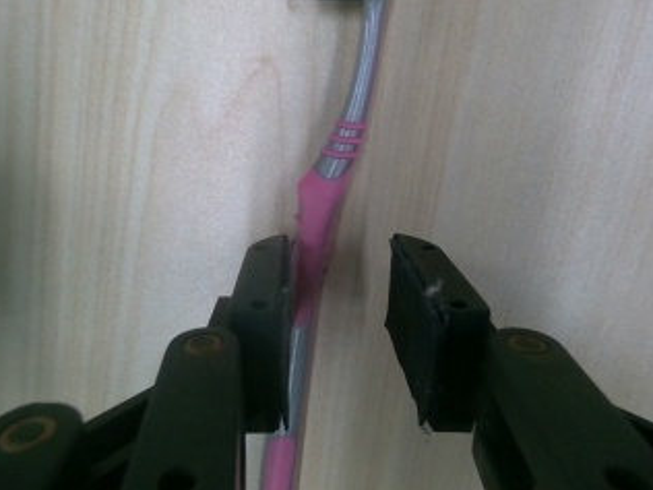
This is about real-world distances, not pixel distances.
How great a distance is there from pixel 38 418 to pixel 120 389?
3.00 inches

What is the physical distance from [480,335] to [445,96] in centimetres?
6.7

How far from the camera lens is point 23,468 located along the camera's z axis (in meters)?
0.048

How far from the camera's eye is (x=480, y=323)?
0.073 m

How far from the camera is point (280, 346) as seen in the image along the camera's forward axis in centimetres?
7.2

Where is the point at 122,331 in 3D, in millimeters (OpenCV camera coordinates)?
(-57, 24, 122)

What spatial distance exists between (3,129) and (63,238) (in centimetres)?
3.1

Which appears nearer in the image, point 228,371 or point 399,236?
point 228,371

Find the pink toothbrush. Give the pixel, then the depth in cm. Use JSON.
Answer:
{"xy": [321, 213], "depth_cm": 11.6}

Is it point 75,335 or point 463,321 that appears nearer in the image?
point 463,321

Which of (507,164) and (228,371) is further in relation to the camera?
(507,164)

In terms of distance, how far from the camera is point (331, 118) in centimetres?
11.4

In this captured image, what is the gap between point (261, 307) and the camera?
2.93 inches

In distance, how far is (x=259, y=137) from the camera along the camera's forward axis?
11.4 cm

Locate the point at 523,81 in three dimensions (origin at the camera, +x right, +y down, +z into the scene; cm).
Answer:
(4.9, -4.1, 11.5)

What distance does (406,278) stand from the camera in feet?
0.290

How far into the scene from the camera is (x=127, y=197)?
0.376 ft

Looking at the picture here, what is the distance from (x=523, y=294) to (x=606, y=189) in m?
0.035
